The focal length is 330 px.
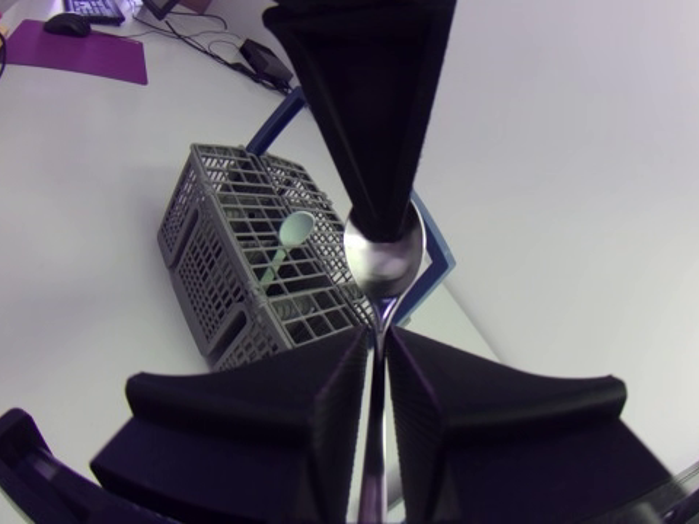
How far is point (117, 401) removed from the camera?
190mm

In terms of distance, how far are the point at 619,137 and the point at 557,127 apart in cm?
14.5

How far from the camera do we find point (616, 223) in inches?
19.83

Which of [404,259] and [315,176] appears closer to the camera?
[404,259]

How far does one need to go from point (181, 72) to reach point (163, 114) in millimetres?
231

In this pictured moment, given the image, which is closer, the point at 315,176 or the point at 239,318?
the point at 239,318

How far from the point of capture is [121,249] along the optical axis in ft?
0.902

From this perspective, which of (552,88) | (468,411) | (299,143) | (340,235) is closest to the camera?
(468,411)

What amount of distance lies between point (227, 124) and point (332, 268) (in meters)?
0.466

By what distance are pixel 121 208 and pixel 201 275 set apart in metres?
0.156

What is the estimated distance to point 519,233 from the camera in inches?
25.12

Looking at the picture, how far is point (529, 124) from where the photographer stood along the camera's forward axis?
1.956 ft

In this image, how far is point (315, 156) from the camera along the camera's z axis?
29.67 inches

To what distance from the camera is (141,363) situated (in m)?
0.227

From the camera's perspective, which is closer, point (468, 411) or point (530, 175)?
point (468, 411)

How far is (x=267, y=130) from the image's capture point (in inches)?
11.47

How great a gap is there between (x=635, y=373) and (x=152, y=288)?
850 mm

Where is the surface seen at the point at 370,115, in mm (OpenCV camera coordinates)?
(5, -40, 84)

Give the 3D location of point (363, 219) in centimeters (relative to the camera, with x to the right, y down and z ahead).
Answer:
(0.5, -1.4, 11.0)

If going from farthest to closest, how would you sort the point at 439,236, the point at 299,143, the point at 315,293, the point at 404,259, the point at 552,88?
the point at 299,143
the point at 552,88
the point at 315,293
the point at 439,236
the point at 404,259

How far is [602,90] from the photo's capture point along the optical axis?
0.478 meters

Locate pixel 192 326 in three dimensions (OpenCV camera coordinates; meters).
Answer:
(-0.143, 0.060, 0.274)

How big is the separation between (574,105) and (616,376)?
59.9cm
